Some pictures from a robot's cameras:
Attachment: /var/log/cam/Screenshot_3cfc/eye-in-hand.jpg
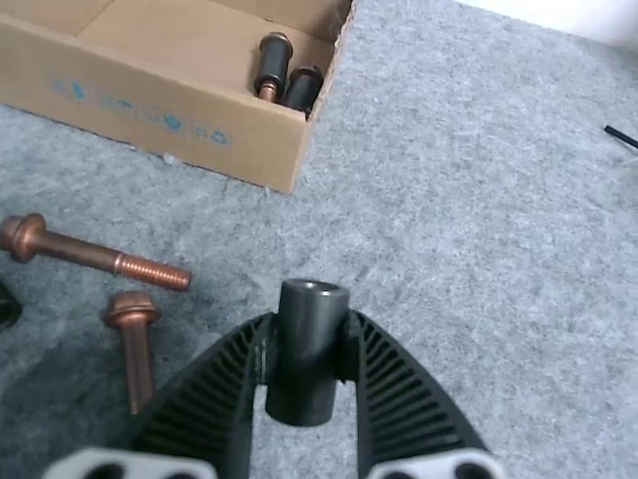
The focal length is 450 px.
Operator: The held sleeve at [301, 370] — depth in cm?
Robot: Approx. 12.2 centimeters.
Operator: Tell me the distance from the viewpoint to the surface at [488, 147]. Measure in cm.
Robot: Approx. 29.1 centimeters.
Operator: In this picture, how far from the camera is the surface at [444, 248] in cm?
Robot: Approx. 23.7 centimeters.
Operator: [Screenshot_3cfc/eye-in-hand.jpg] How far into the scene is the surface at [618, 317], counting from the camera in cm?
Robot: Approx. 23.6 centimeters.
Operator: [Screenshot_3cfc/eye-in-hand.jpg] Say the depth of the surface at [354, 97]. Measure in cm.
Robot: Approx. 29.1 centimeters.
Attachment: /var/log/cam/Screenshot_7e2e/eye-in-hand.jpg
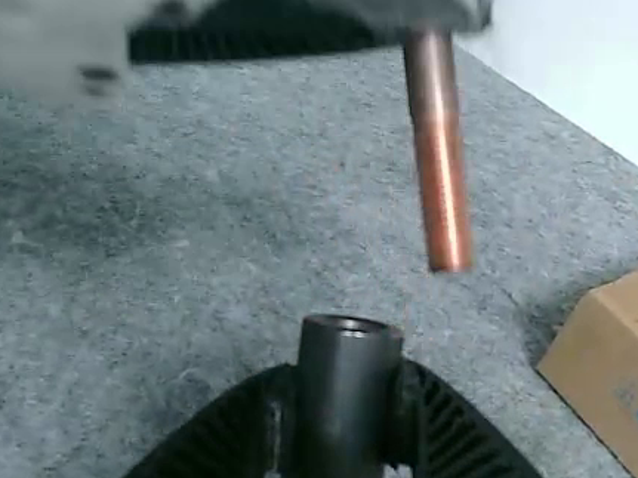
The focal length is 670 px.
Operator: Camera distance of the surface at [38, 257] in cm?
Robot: Approx. 27.4 centimeters.
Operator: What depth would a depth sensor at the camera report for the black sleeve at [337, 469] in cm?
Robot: Approx. 11.7 centimeters.
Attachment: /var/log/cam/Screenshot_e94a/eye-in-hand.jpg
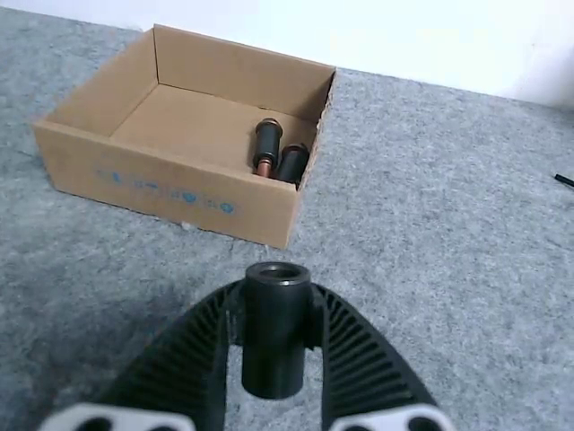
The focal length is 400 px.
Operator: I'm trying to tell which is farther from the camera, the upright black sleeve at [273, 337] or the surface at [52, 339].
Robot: The surface at [52, 339].
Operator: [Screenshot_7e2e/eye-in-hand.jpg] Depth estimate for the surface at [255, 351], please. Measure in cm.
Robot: Approx. 26.1 centimeters.
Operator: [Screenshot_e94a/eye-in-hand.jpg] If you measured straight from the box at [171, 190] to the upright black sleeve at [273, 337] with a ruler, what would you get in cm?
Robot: Approx. 14.6 centimeters.
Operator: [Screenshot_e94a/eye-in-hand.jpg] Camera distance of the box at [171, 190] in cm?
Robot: Approx. 23.1 centimeters.
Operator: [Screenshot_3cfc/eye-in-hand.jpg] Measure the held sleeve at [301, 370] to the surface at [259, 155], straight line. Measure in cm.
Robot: Approx. 12.3 centimeters.
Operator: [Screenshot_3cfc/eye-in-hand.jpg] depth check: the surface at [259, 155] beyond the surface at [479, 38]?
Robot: No.
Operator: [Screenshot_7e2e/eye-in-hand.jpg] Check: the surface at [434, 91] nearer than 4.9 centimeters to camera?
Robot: No.
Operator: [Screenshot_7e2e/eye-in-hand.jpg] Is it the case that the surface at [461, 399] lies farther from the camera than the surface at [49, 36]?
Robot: Yes.
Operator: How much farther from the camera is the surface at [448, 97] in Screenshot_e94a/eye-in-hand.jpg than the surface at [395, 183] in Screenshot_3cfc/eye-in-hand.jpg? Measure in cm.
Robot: 16.1 centimeters.
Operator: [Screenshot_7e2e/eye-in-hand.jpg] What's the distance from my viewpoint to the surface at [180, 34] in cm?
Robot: Approx. 12.8 centimeters.
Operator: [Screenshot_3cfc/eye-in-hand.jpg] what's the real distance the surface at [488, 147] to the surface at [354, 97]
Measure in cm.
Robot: Approx. 9.3 centimeters.
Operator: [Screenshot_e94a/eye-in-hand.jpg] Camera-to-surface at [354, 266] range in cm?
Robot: Approx. 24.7 centimeters.
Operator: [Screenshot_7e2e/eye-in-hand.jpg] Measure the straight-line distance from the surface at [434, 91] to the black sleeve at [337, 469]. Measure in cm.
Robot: Approx. 6.8 centimeters.
